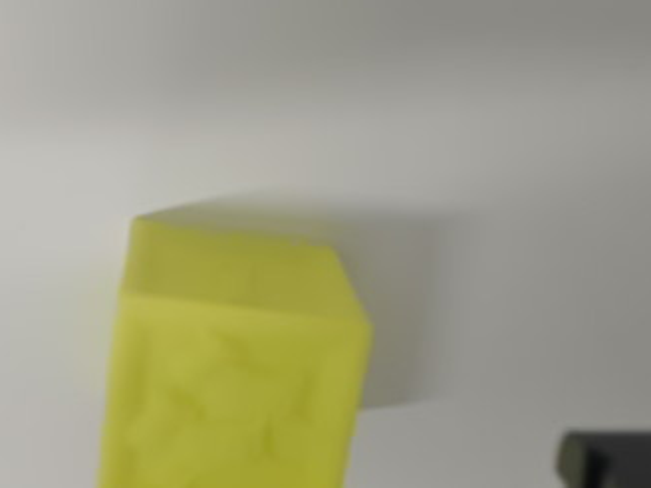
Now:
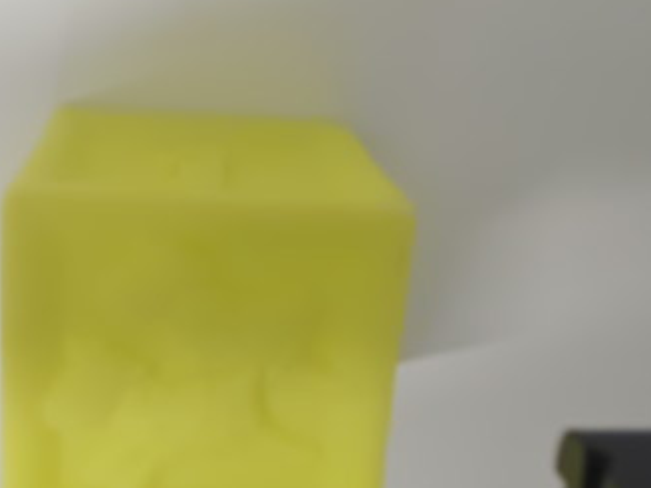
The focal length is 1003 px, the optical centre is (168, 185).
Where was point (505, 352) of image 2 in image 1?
[433, 408]
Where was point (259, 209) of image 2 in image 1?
[275, 319]
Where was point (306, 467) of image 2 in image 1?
[292, 483]
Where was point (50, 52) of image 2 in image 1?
[132, 181]
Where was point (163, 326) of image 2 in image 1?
[209, 388]
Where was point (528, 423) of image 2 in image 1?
[447, 460]
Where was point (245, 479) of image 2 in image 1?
out of view
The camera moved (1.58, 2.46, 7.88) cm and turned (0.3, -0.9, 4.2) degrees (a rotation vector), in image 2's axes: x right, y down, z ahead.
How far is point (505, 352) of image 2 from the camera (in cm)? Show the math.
In image 1: (433, 408)
Lens distortion: small
With the camera's turn undone = (433, 408) rotated by (-0.3, 0.9, -4.2) degrees = (466, 394)
Shift in y = 394 - 352 = 42 px
Pixels from centre = 394 - 185 = 209 px
Depth = (focal length × move down - pixels from centre × move ahead) / shift = (1003 × 2.46 - 209 × 7.88) / 42 = (2467.38 - 1646.92) / 42 = 820.46 / 42 = 19.5 cm
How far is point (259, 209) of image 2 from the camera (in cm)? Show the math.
In image 1: (275, 319)
Lens distortion: small
With the camera's turn undone = (275, 319) rotated by (-0.3, 0.9, -4.2) degrees = (301, 316)
Shift in y = 316 - 209 = 107 px
Pixels from centre = 316 - 185 = 131 px
Depth = (focal length × move down - pixels from centre × move ahead) / shift = (1003 × 2.46 - 131 × 7.88) / 107 = (2467.38 - 1032.28) / 107 = 1435.1 / 107 = 13.4 cm
